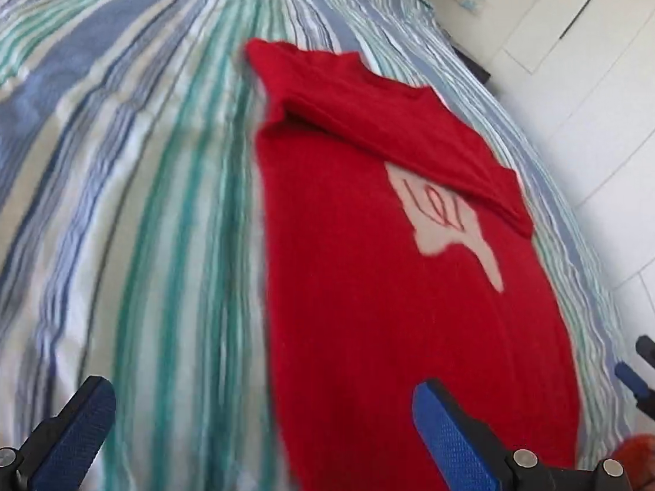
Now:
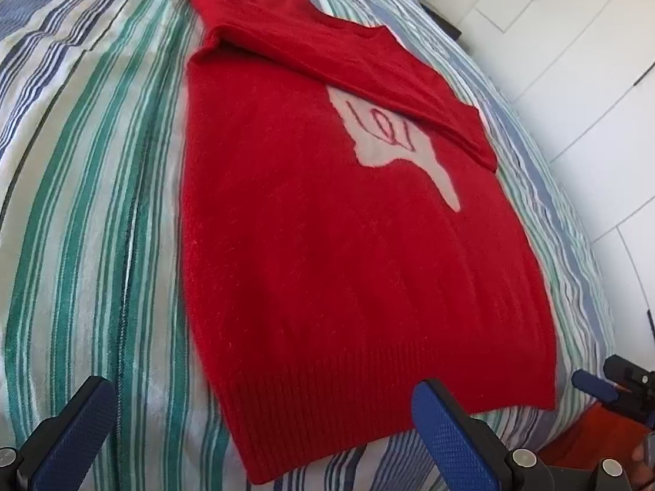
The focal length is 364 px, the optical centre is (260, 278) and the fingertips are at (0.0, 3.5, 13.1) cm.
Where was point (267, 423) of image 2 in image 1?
out of view
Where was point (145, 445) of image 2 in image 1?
out of view
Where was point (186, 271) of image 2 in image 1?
[275, 375]
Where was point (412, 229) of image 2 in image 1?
[464, 317]
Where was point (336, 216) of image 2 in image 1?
[402, 312]
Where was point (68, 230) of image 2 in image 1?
[161, 332]
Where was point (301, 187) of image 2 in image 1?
[372, 284]
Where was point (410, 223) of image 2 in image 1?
[462, 311]
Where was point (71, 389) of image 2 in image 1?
[170, 482]
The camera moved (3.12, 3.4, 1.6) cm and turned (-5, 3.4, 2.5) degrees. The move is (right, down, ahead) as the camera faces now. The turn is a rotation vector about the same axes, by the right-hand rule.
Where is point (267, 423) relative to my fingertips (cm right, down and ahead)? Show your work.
In image 1: out of view, so can't triangulate
Estimated depth ≈ 14.7 cm
Right of the camera ≈ 0.3 cm
Down from the camera ≈ 6.2 cm
Offset = (right, down, depth) - fingertips = (0.3, 6.2, 14.7) - (0.0, 3.5, 13.1) = (0.3, 2.7, 1.6) cm
Between the fingers? no
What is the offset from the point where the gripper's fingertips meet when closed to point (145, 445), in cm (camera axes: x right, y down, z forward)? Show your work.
In image 1: out of view, so can't triangulate
Estimated depth ≈ 13.2 cm
Right of the camera ≈ -4.7 cm
Down from the camera ≈ 6.8 cm
Offset = (right, down, depth) - fingertips = (-4.7, 6.8, 13.2) - (0.0, 3.5, 13.1) = (-4.7, 3.3, 0.1) cm
Between the fingers? no
